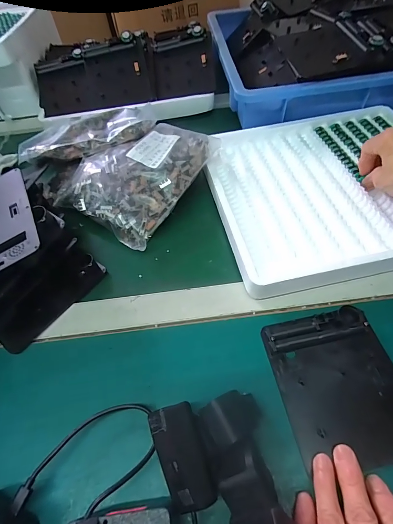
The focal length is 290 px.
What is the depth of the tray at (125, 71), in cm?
54.2
